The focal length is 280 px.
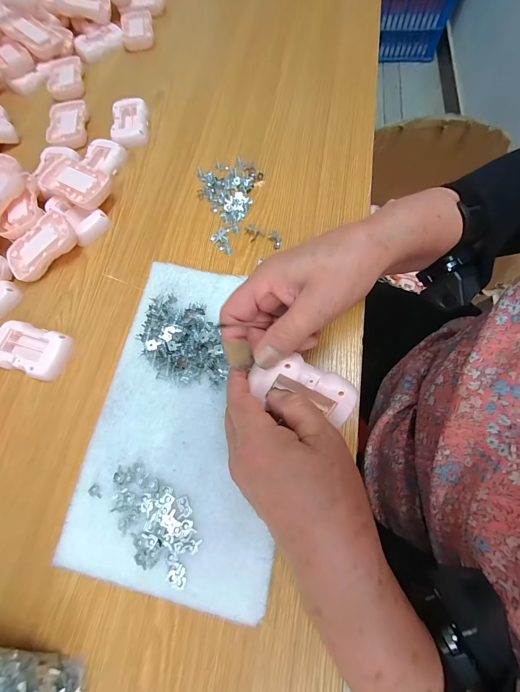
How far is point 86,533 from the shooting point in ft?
0.800

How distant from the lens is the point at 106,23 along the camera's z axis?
50.1 centimetres

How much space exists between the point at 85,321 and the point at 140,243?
0.117m

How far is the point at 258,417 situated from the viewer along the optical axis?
0.182 m

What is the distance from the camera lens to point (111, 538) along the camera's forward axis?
23.9 cm

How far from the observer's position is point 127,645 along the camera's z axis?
0.741 ft

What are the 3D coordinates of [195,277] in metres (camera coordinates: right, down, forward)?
(-0.074, -0.078, 0.318)

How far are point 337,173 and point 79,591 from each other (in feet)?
1.737

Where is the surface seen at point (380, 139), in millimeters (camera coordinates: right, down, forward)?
(359, -613, 827)

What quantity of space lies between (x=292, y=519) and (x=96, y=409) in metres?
0.229

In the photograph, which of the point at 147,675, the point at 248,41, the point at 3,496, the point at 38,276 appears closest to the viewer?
the point at 147,675

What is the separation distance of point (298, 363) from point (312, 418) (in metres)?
0.045

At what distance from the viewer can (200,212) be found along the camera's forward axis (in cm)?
36.5

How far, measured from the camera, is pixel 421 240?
202 millimetres

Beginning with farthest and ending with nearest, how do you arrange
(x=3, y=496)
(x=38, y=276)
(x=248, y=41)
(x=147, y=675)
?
(x=248, y=41) → (x=38, y=276) → (x=3, y=496) → (x=147, y=675)

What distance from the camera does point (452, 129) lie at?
32.15 inches

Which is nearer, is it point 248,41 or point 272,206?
point 272,206

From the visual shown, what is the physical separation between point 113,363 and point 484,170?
0.410 metres

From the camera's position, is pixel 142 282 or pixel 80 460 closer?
pixel 80 460

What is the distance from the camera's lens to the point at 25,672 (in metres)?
0.201

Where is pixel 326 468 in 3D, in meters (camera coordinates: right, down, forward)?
(0.038, 0.070, 0.159)

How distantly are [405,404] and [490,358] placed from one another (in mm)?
111

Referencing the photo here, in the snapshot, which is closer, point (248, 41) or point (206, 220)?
point (206, 220)
